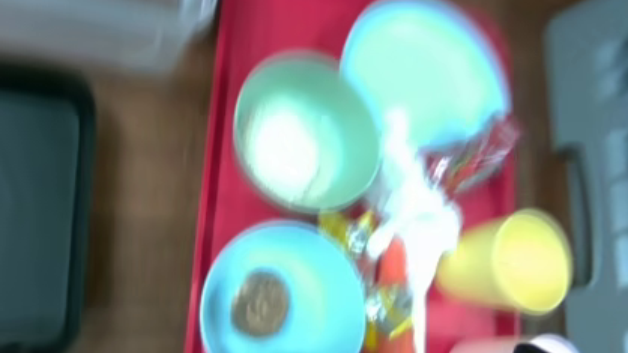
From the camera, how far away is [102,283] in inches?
12.51

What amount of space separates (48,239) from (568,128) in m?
0.509

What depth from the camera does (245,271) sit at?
1.126 ft

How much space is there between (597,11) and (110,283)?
545 millimetres

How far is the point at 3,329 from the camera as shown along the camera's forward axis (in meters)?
0.283

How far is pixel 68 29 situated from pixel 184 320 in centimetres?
21.0

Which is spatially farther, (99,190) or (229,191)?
(229,191)

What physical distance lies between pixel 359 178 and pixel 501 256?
122mm

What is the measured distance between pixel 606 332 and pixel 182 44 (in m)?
0.446

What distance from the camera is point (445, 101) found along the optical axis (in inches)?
19.10

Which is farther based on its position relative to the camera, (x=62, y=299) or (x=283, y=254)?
(x=283, y=254)

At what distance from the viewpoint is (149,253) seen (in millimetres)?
336

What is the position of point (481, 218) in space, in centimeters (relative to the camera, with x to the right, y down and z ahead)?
(15.7, 4.0, 47.4)

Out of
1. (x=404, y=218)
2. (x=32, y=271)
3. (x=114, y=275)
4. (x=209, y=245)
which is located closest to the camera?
(x=32, y=271)

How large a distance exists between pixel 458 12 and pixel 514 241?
266 millimetres

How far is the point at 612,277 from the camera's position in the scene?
1.533ft

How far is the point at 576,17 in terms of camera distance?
55.9cm

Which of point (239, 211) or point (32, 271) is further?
point (239, 211)

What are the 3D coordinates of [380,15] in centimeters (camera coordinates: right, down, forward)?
(6.0, -14.8, 46.0)

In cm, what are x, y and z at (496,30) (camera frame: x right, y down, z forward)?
(19.5, -15.7, 54.8)

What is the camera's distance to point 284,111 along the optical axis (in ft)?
1.292

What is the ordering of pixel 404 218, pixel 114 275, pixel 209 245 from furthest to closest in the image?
1. pixel 404 218
2. pixel 209 245
3. pixel 114 275

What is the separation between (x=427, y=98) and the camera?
476 mm
